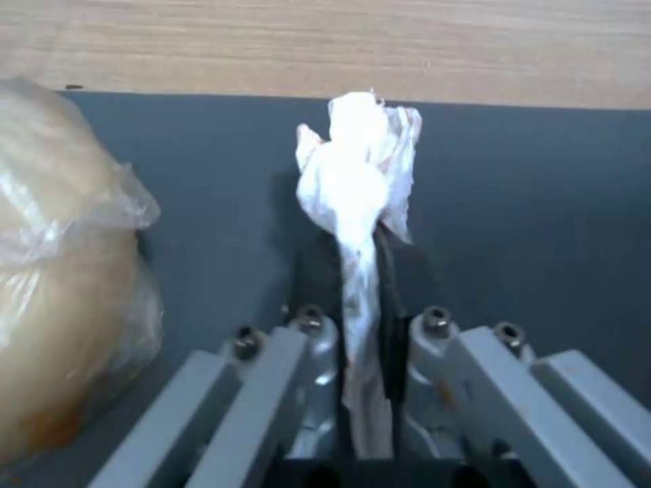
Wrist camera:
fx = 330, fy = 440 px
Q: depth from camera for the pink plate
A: No pink plate visible
